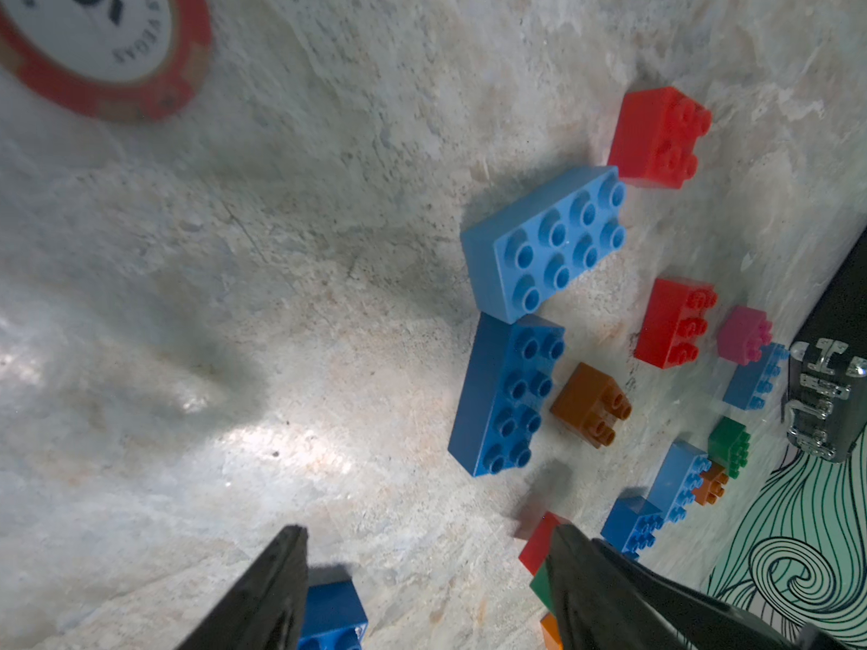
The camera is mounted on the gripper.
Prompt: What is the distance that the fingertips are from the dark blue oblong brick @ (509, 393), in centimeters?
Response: about 6.4 centimeters

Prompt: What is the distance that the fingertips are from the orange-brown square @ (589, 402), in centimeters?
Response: about 12.9 centimeters

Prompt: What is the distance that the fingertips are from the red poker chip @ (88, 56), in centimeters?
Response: about 12.3 centimeters

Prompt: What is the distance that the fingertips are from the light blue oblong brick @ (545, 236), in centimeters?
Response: about 9.6 centimeters

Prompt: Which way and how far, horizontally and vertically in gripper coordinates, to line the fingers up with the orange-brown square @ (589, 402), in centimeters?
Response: 8.5 centimeters right, 3.0 centimeters down

